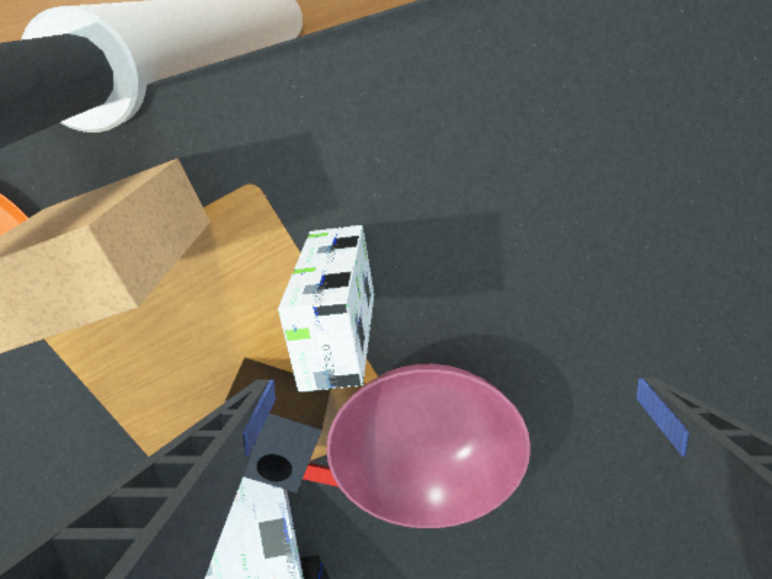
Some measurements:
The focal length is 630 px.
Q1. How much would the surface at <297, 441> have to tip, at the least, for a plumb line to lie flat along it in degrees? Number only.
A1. 90

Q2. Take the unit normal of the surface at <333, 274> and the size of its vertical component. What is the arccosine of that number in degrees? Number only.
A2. 90

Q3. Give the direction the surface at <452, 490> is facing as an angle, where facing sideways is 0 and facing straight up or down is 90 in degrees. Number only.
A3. 34

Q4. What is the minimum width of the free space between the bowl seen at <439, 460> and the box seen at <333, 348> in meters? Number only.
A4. 0.051

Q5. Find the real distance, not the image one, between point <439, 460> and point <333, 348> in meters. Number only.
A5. 0.277

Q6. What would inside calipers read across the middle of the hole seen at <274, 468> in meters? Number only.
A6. 0.034

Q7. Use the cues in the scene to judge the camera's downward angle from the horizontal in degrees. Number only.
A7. 65

